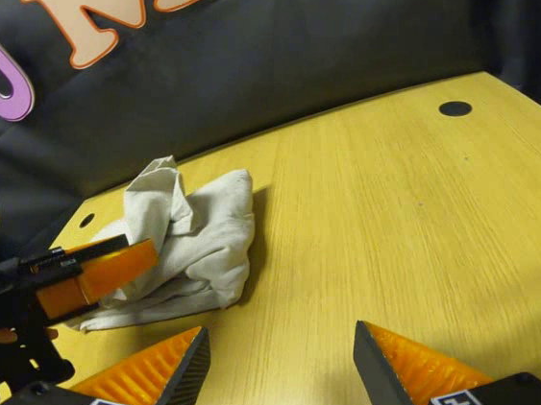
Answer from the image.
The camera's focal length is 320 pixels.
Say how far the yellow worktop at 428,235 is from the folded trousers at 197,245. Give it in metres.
0.241 m

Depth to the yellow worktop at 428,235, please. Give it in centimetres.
27.2 cm

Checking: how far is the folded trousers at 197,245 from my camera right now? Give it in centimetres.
32.8 cm

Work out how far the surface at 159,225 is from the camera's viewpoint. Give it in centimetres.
33.8 cm

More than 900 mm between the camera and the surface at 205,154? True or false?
false

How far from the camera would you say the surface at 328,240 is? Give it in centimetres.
33.0 cm

